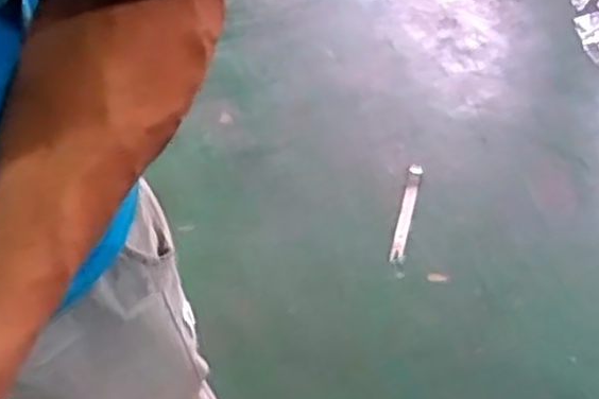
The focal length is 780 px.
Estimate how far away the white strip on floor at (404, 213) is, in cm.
150.4
